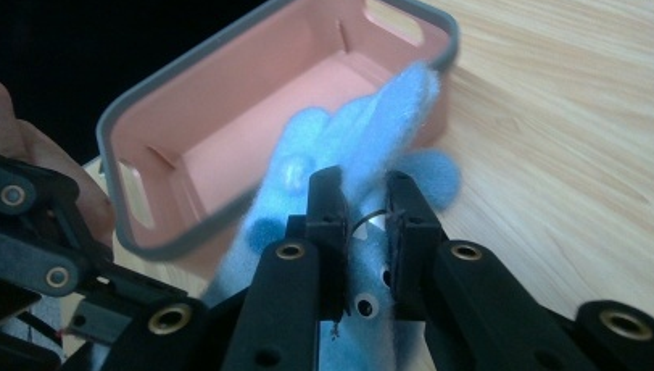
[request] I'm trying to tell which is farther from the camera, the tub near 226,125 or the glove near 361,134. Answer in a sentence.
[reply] Of the pair the tub near 226,125 and the glove near 361,134, the one farther out is the tub.
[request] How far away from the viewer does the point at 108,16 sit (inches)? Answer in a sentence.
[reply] The camera sees the point at 108,16 at a depth of 20.7 inches.
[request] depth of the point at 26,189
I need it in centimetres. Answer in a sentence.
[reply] The camera sees the point at 26,189 at a depth of 7.0 centimetres.
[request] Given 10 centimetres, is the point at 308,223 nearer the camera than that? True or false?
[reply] True.
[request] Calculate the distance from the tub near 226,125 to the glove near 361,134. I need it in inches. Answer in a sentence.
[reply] The Euclidean distance from the tub near 226,125 to the glove near 361,134 measures 12.3 inches.
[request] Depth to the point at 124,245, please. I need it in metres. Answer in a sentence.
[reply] In camera coordinates, the point at 124,245 has a depth of 0.211 metres.
